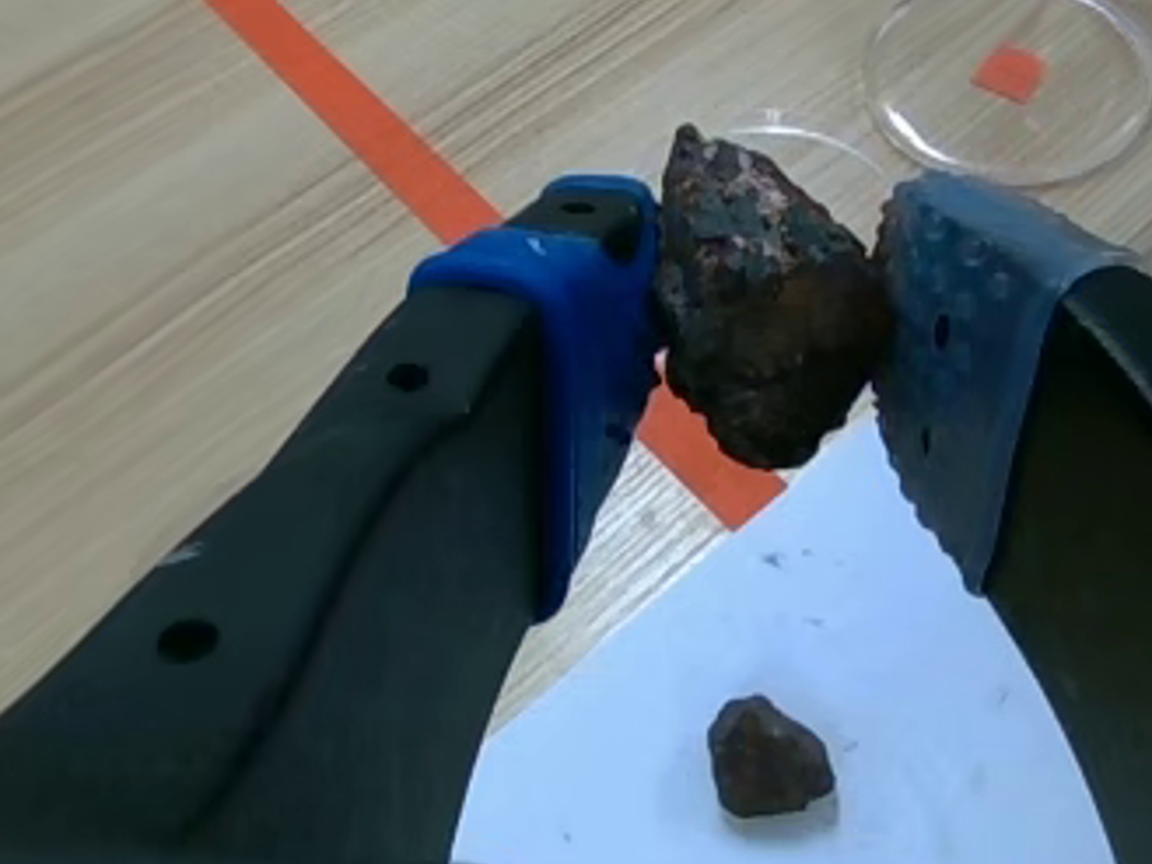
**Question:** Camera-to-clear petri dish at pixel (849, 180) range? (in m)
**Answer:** It's roughly 0.425 m from the lens.

